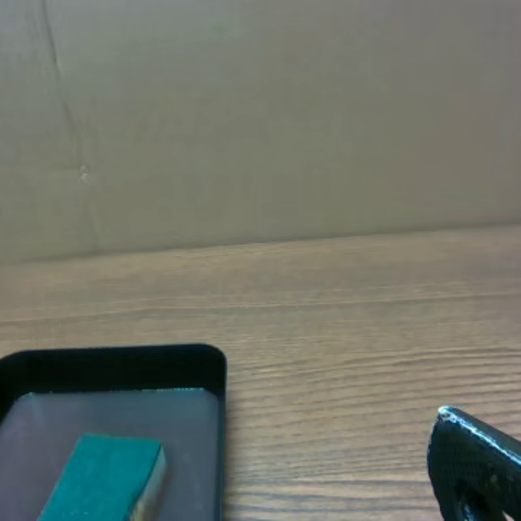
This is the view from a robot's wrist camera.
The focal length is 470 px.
Could you tell me the side and height adjustment to line the gripper up with the green sponge seen at column 107, row 486?
(1) 2.1 inches to the right, 6.2 inches down (2) 2.1 inches to the left, 6.2 inches up (3) 2.1 inches to the left, 6.2 inches down (4) 2.1 inches to the right, 6.2 inches up
(3)
how far forward along the tool axis is the green sponge seen at column 107, row 486 relative to the finger tips
(1) 1.7 inches (2) 4.6 inches (3) 1.0 inches (4) 2.8 inches
(2)
